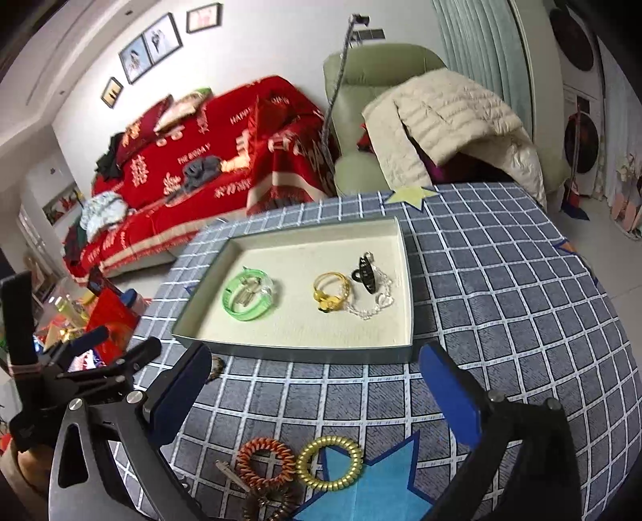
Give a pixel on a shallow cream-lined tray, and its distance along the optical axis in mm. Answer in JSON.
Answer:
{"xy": [297, 353], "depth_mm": 228}

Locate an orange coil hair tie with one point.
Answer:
(266,461)

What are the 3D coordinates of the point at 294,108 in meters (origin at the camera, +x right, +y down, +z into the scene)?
(-0.124, -1.027, 1.284)

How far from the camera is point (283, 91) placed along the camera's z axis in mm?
1252

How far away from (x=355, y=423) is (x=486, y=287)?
21.2cm

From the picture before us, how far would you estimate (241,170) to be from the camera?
1229 millimetres

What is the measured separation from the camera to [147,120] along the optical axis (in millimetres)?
1338

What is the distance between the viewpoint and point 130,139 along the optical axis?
1388 mm

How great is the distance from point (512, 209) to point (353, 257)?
32.0 centimetres

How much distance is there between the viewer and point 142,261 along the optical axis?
4.778ft

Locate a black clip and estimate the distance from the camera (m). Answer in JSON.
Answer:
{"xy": [366, 273], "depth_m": 0.287}

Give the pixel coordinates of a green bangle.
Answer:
(250, 299)

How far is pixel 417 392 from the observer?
189 mm

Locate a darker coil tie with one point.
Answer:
(280,511)

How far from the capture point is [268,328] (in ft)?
0.950

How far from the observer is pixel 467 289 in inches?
9.84

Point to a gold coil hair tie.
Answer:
[330, 463]

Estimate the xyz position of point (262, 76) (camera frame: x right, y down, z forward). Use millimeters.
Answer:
(-373, -1417, 1320)

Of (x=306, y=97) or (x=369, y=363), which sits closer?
(x=369, y=363)

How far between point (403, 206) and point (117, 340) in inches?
29.75

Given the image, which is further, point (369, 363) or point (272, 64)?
point (272, 64)

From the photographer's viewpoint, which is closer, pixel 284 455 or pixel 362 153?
pixel 284 455

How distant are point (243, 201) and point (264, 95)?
0.826 metres
